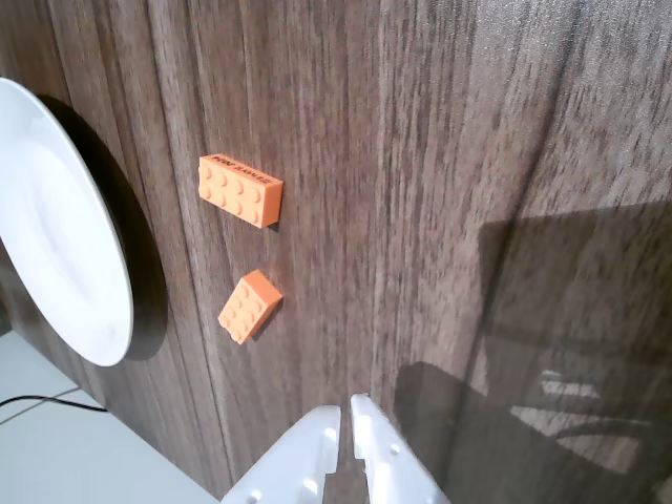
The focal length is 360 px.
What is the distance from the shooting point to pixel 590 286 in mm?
93

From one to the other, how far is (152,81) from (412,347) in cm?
15.7

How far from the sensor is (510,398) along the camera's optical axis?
117 millimetres

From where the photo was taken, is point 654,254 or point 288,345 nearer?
point 654,254

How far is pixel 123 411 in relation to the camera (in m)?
0.369

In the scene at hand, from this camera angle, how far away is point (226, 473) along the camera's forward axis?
0.271 m

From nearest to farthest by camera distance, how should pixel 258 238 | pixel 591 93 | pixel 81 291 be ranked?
pixel 591 93
pixel 258 238
pixel 81 291

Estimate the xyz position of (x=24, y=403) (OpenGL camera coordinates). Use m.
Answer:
(-0.340, -0.155, -0.439)

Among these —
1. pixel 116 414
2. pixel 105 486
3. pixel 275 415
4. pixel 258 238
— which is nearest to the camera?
pixel 258 238

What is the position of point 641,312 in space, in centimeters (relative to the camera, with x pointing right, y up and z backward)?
(8.2, -0.9, -8.8)

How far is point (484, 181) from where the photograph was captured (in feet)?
0.322

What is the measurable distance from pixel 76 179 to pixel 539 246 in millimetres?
243

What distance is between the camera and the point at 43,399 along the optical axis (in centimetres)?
43.6

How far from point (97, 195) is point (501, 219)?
0.182 metres

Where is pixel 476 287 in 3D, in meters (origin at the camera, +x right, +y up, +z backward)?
(0.051, -0.004, -0.110)

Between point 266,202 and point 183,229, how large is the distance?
7.5 cm

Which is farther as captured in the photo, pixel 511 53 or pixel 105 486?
pixel 105 486

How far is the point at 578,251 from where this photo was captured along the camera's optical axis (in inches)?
3.61

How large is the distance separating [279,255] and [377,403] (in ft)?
0.244

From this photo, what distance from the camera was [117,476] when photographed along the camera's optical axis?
0.352m

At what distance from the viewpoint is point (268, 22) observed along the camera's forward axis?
0.118 metres
